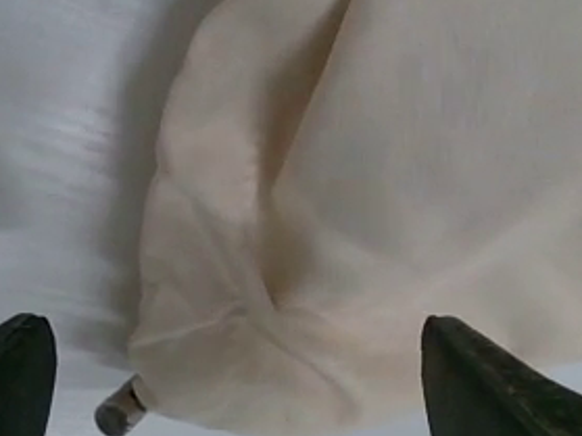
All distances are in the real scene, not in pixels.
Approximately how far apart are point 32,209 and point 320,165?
5.7 centimetres

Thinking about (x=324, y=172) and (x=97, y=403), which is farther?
(x=97, y=403)

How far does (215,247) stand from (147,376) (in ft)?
0.11

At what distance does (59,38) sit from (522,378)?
0.10m

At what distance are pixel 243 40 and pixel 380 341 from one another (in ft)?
0.25

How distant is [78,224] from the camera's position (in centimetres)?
16.5

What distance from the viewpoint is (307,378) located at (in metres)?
0.18

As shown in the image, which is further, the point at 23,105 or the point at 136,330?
the point at 136,330

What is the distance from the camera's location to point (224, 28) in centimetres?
15.1

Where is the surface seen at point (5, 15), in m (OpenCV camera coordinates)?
(-0.049, -0.034, 0.138)

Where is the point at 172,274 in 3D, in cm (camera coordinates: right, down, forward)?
(-2.5, 1.2, 17.3)

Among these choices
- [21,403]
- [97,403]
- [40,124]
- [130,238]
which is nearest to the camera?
[21,403]

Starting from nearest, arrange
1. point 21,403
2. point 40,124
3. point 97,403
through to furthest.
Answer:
point 21,403, point 40,124, point 97,403

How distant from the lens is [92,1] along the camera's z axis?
0.14 metres

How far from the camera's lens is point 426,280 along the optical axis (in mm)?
177

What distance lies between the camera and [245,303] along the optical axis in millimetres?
175

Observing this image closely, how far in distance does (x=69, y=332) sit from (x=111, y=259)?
21 millimetres

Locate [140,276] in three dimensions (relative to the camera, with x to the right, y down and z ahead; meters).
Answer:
(-0.032, 0.012, 0.172)

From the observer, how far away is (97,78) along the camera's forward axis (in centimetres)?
15.0

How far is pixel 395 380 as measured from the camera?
0.20 m

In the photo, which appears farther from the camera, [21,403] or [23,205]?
[23,205]

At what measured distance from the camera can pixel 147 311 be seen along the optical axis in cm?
17.4
